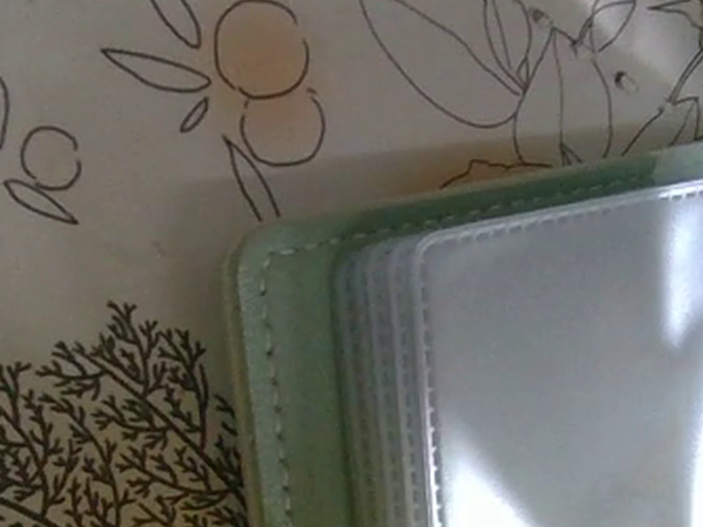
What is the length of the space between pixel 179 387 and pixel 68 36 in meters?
0.036

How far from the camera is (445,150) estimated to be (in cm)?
9.9

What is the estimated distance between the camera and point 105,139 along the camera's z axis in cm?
8.0

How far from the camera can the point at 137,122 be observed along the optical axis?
8.1cm

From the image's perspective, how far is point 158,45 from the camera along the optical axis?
82 mm

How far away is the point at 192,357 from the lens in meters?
0.085

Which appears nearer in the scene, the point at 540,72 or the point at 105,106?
the point at 105,106

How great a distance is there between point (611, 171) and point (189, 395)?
0.193ft

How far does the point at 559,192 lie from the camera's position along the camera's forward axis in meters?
0.103

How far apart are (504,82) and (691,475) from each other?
58mm

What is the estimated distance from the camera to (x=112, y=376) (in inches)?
3.21

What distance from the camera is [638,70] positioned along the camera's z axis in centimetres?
11.1

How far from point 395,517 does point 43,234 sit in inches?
1.91

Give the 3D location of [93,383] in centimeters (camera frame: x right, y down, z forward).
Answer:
(-2.6, 1.2, 8.1)

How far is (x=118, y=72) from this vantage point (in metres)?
0.080

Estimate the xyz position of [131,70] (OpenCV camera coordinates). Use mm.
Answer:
(-22, -19, 81)

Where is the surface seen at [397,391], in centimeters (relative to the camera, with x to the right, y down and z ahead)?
(0.5, 1.4, 8.8)

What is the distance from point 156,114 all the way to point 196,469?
3.8 cm

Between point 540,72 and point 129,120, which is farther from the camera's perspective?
point 540,72
